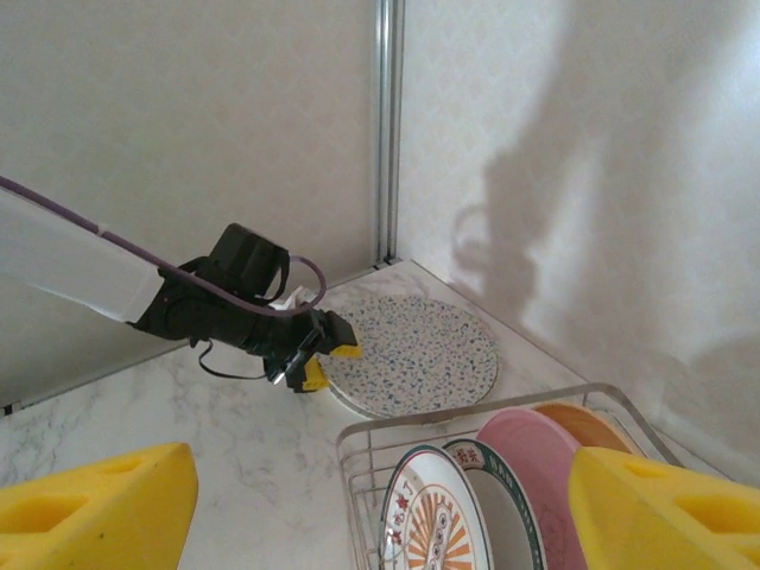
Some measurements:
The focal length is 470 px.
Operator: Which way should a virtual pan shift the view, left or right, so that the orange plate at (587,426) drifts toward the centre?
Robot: right
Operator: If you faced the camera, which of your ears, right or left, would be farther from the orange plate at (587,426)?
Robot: right
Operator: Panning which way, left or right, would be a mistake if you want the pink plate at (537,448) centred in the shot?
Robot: left
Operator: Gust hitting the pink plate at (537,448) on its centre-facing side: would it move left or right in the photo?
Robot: right
